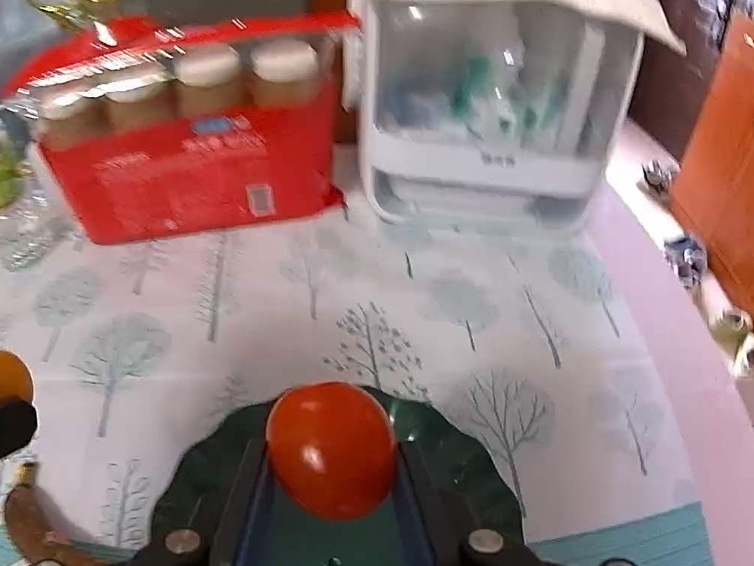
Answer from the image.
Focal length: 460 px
The estimated width of the red fruit at 331,442 is 31 millimetres.
Between the red fruit at 331,442 and the red box at 240,167, the more distant from the lens is the red box.
Measured in 3D, the distance from the red box at 240,167 to the red fruit at 331,442 is 363 millimetres.
